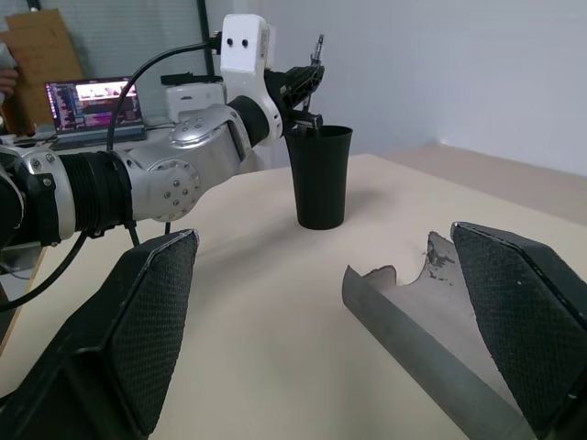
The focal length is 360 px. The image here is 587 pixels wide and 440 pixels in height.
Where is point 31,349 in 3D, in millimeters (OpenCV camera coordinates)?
(-205, 104, 283)

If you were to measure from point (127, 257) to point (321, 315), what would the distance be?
0.242 meters

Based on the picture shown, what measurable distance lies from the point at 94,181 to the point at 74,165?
0.054 feet

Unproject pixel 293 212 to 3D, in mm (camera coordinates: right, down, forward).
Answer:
(4, -8, 500)

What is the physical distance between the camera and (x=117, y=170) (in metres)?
0.262

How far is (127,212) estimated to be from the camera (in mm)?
267

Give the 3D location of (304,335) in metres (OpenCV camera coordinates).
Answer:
(0.010, 0.090, 0.278)

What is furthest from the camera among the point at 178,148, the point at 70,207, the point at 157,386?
the point at 178,148

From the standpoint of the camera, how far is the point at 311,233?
441mm

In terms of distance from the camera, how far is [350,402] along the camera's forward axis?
0.726 ft

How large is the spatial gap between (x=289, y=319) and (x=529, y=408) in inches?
9.33

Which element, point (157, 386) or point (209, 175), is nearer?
point (157, 386)

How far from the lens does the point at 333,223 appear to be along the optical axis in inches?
17.59

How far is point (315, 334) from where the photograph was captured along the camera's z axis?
0.916ft

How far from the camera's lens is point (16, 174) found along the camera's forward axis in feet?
0.717

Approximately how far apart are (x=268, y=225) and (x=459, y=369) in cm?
30.3

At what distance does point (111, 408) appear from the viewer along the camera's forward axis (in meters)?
0.060

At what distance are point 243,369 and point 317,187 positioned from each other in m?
0.230

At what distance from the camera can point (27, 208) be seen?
220 millimetres

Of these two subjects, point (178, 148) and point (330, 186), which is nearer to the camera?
point (178, 148)

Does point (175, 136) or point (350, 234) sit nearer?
point (175, 136)

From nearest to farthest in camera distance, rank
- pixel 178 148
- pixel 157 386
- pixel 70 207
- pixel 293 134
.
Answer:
pixel 157 386 → pixel 70 207 → pixel 178 148 → pixel 293 134

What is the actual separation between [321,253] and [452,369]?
204 millimetres
